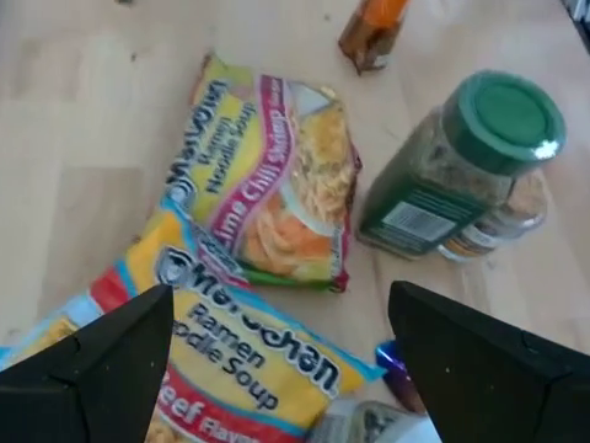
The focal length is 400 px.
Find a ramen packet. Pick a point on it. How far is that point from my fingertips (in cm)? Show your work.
Where the fingertips would meet: at (278, 294), depth ≈ 11.0 cm
Ramen packet: at (267, 165), depth ≈ 21.6 cm
Ahead = object depth − fingertip depth = 21.6 − 11.0 = 10.6 cm
Right of the fingertips ≈ 0.4 cm
Down from the fingertips ≈ -5.1 cm
Total distance = √(ahead² + right² + down²) = √(10.6² + 0.4² + (-5.1)²) = 11.8 cm
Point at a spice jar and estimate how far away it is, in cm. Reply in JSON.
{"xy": [486, 137], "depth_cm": 15.0}
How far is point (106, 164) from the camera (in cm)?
24.5
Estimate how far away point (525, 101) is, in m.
0.158
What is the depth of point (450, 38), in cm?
33.1
